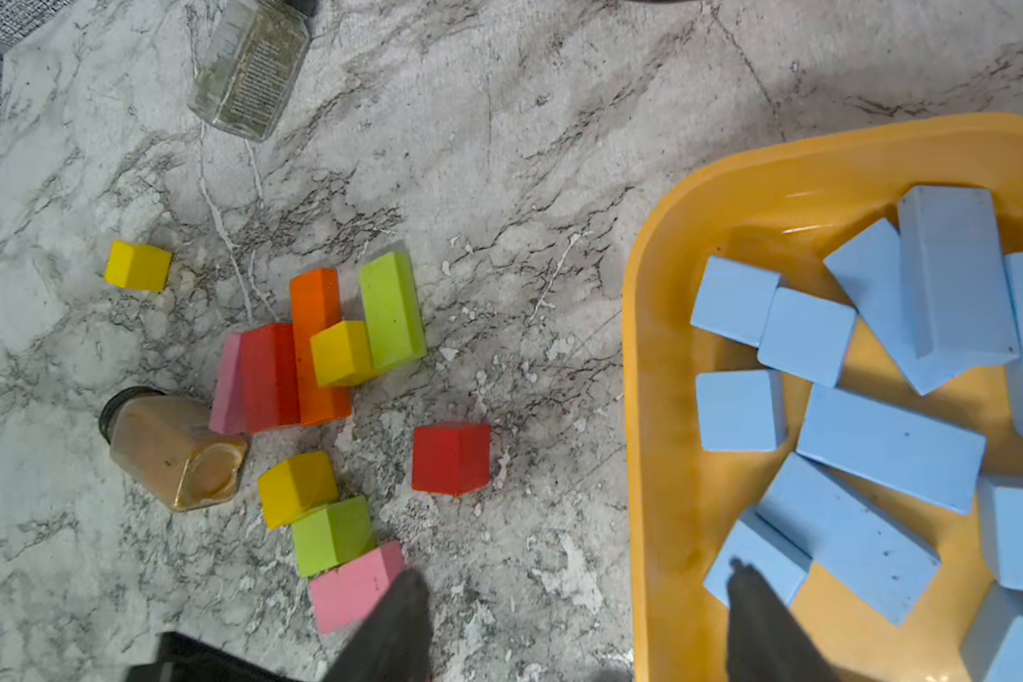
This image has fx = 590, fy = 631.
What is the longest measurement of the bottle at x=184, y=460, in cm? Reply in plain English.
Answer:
Physically, the bottle at x=184, y=460 is about 11.3 centimetres in length.
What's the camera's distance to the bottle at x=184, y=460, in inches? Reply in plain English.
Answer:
In this image, the depth of the bottle at x=184, y=460 is roughly 14.7 inches.
